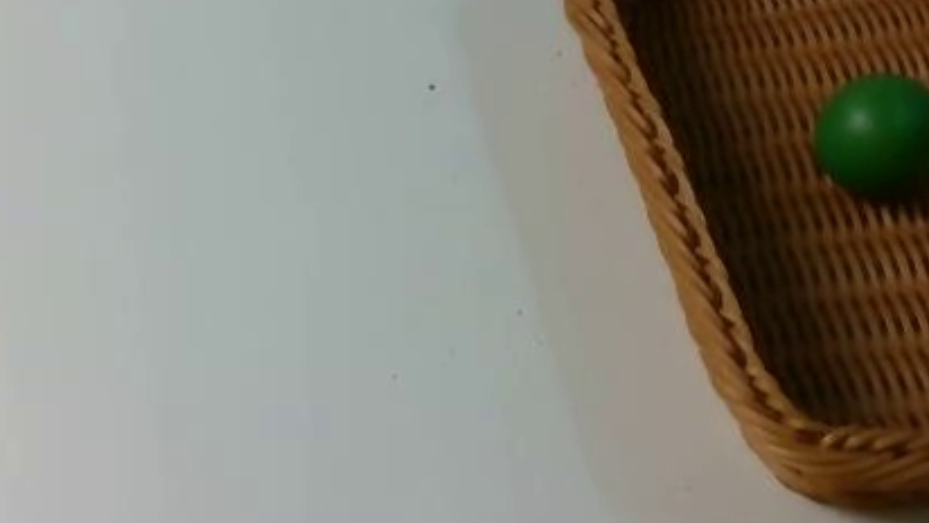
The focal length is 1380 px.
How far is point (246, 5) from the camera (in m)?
0.617
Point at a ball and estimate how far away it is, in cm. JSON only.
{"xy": [882, 134], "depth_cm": 48.4}
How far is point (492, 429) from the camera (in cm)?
46.1
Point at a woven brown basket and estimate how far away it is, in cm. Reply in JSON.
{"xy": [636, 109], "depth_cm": 47.5}
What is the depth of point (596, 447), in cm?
45.4
